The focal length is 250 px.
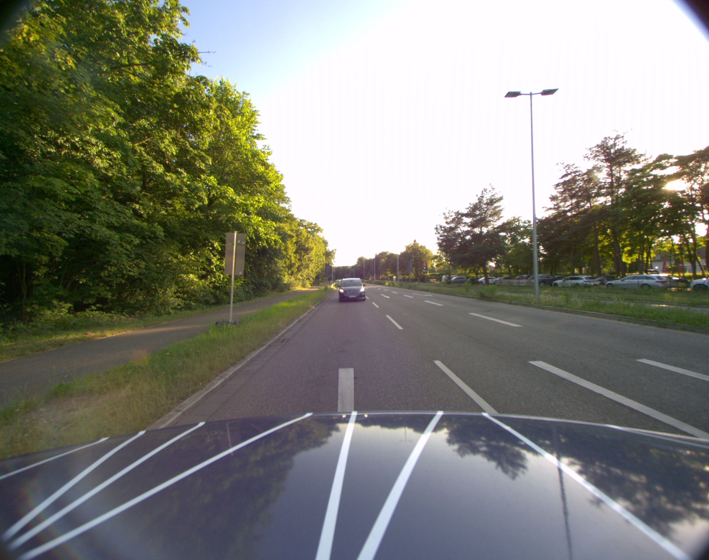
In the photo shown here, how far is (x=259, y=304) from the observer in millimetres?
16536

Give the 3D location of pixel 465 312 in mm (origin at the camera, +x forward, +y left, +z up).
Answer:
(11393, -4966, -1462)

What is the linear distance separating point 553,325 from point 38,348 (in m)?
13.6

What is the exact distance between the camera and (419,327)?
8458 mm

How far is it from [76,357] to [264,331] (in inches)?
152

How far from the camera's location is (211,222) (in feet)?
42.8

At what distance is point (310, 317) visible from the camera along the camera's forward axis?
11539 millimetres

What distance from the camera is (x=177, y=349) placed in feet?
18.3

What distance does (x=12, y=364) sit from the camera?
4.88m

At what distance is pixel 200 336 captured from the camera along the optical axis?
7495mm

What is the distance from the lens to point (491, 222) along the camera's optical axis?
42802mm

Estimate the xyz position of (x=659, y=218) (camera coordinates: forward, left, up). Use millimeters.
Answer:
(28289, -33874, 6870)

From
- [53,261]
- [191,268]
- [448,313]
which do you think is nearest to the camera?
[53,261]

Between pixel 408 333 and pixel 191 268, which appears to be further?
pixel 191 268

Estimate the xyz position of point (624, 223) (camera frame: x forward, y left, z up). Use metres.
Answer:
(36.73, -38.98, 8.14)

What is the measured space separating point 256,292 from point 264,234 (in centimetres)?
840

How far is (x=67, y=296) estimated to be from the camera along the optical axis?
820 centimetres

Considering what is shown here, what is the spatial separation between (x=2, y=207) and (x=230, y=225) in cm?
755

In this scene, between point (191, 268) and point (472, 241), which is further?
point (472, 241)

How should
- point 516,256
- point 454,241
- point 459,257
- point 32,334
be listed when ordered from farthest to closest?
point 516,256, point 454,241, point 459,257, point 32,334

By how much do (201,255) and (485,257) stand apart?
35296mm

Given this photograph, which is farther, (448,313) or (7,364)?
(448,313)

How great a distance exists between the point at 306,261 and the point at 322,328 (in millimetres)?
31031
